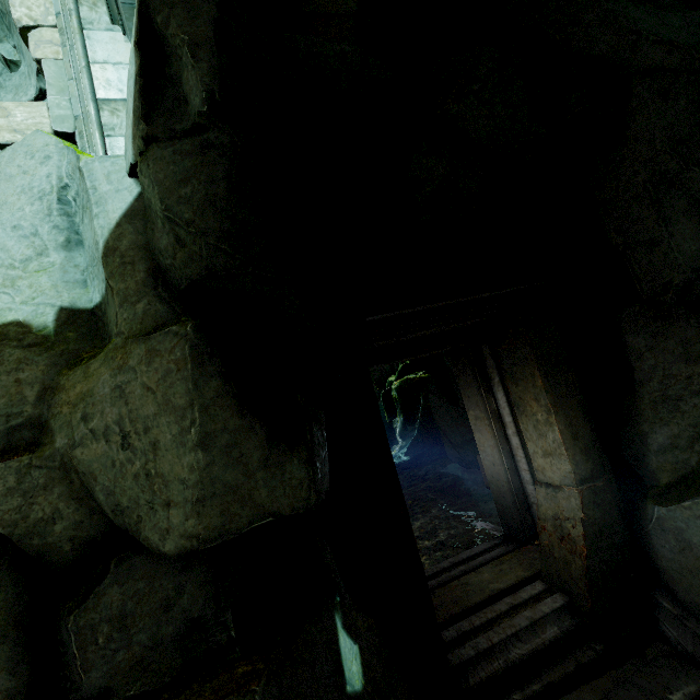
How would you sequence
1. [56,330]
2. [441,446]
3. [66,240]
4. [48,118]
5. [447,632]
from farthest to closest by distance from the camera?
[441,446] → [447,632] → [48,118] → [66,240] → [56,330]

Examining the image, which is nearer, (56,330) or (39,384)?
(39,384)

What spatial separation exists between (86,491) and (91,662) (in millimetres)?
1003

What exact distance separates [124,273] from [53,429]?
49.0 inches

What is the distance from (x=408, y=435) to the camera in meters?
16.8

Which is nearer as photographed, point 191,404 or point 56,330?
point 191,404

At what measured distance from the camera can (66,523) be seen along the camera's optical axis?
7.92 feet

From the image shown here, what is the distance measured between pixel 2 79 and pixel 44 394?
15.0 feet

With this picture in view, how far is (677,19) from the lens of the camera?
3242 millimetres

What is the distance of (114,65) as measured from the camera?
3428 millimetres

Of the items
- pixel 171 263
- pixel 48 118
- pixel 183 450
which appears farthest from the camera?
pixel 48 118

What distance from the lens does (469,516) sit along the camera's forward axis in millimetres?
6941

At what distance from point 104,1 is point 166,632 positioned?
5.48 meters

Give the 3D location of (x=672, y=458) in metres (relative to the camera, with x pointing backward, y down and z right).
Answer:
(-4.20, 1.30, 3.86)

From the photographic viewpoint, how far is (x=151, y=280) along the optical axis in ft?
8.75

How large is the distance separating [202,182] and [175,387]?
142 centimetres

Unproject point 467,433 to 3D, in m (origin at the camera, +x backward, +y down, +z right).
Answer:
(-9.22, 2.20, 3.10)

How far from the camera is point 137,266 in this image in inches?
106

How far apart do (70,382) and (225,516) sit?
5.19 feet

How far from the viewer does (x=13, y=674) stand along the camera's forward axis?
2029 millimetres

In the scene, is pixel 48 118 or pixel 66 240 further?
pixel 48 118

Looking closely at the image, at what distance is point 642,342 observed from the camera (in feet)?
14.8

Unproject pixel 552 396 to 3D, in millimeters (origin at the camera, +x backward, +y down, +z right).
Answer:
(-4273, 568, 2477)
